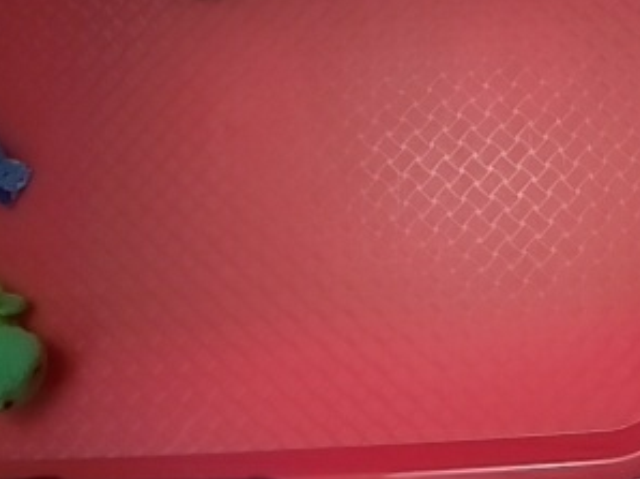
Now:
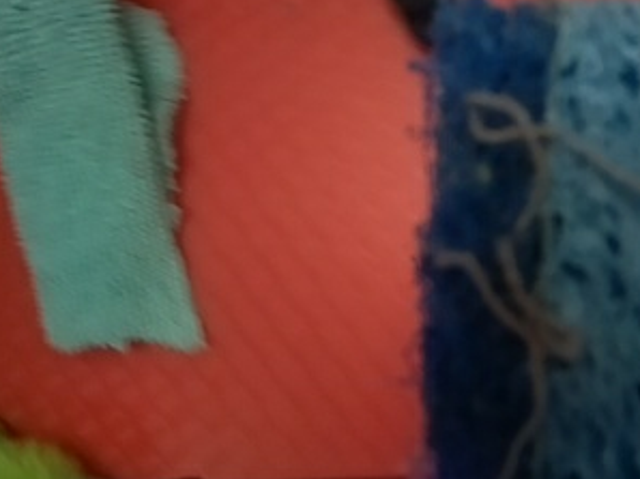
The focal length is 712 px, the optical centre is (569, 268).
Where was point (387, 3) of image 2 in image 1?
out of view
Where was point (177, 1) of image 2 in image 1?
[25, 0]
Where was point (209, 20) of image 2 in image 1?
[44, 6]
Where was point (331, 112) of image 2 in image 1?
[120, 40]
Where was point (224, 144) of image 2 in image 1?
[60, 76]
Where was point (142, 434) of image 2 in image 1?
[29, 272]
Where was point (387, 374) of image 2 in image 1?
[175, 193]
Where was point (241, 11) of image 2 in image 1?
out of view
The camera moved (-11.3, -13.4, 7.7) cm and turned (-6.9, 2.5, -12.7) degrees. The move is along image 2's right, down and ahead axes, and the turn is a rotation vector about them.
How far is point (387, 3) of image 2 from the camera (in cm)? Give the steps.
In image 1: out of view, so can't triangulate
Depth by eye ~ 19.7 cm
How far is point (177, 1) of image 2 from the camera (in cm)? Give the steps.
In image 1: (25, 0)
Lens distortion: too large to triangulate
Depth by eye ~ 19.5 cm
